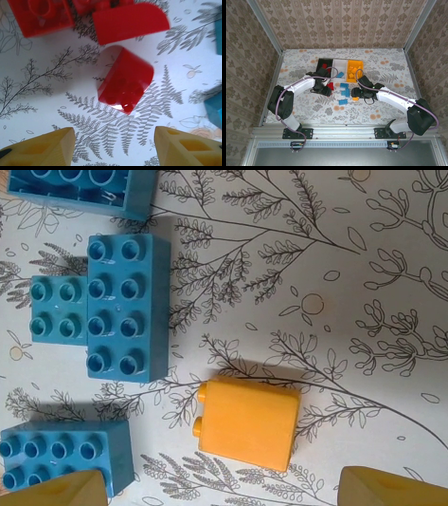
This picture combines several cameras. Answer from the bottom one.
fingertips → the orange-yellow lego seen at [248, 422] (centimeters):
5.9
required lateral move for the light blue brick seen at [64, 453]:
left
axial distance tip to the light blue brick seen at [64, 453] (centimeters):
6.7
